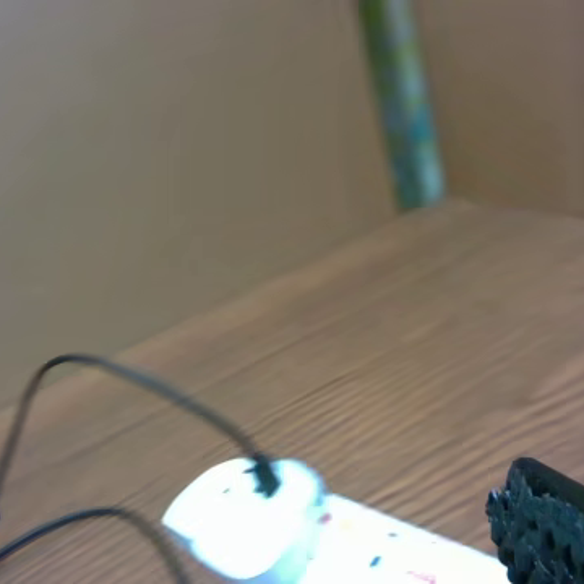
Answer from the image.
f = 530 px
Say how far the tool tip is from the white power strip at x=375, y=549. I need it in metres. No need to be exact. Return JSON. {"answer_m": 0.20}
